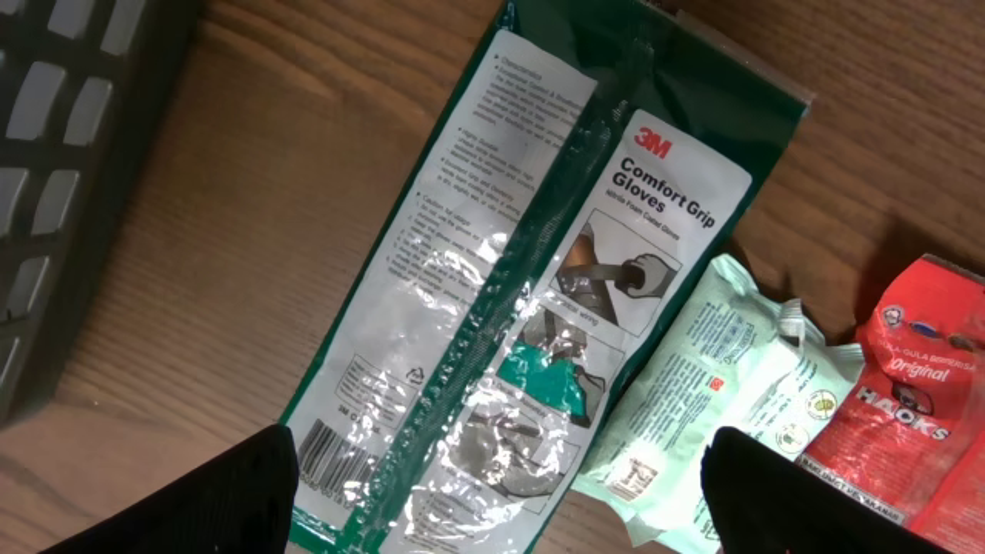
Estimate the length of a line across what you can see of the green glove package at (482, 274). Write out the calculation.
Physical size ≈ 12.8 cm
Endpoints: (389, 216), (631, 369)
Apparent size = √((631 − 389)² + (369 − 216)²) = 286 px
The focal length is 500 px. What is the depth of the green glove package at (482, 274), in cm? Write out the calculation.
Depth = focal length × physical size ÷ apparent size = 500 × 12.8 ÷ 286 = 22.4 cm
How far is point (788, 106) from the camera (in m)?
0.218
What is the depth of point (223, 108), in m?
0.233
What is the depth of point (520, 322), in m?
0.221
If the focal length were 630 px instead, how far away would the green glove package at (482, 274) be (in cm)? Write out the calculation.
Depth = focal length × physical size ÷ apparent size = 630 × 12.8 ÷ 286 = 28.2 cm
